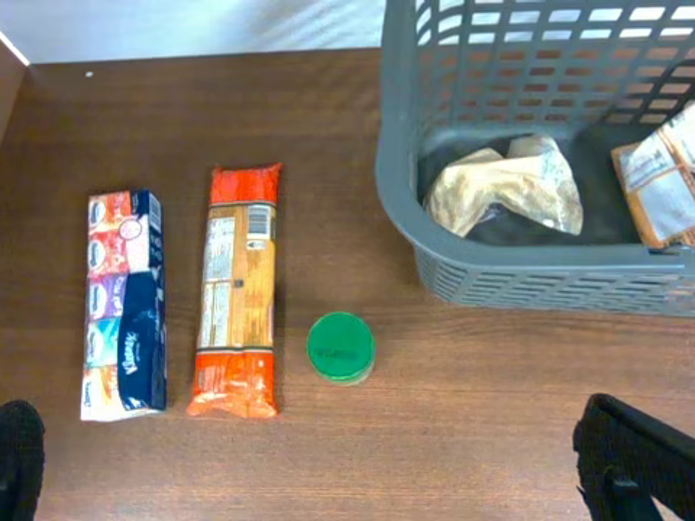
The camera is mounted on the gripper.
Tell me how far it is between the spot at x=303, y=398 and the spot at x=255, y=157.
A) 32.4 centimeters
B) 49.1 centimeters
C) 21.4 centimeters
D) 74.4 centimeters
A)
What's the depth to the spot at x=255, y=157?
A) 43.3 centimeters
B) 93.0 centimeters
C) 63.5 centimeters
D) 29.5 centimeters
C)
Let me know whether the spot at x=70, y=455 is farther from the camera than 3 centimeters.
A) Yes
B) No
A)
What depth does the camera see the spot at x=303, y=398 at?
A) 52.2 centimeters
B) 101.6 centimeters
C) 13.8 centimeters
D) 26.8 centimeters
A)
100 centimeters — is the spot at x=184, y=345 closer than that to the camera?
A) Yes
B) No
A)
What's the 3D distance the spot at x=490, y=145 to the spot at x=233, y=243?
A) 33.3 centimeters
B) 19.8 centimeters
A)
